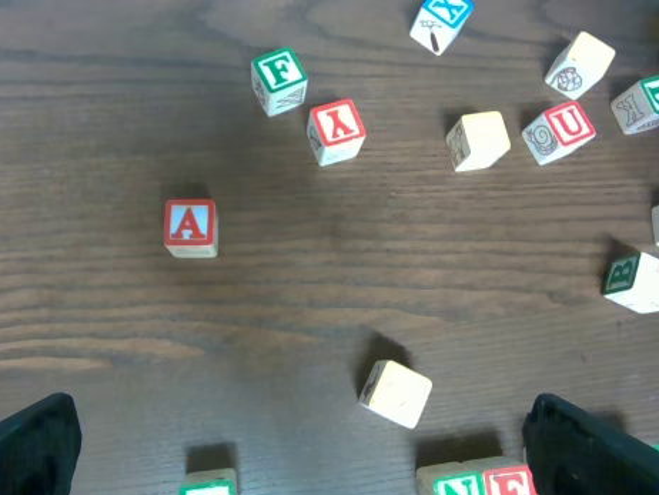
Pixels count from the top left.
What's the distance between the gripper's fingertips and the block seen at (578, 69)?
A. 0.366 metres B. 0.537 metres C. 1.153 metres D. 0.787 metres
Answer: A
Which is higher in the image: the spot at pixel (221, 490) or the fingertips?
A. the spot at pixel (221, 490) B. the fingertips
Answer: B
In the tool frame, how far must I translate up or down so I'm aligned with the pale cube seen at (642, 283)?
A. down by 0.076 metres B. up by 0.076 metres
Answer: A
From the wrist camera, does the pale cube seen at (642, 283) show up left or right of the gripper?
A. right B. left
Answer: A
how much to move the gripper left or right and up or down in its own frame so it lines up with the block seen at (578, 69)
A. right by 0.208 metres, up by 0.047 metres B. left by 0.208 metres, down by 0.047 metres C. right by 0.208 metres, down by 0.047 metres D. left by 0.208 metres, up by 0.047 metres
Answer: A
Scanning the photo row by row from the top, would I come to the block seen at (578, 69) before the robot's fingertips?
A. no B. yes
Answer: B
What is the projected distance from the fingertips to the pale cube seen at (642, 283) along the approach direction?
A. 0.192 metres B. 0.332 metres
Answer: A
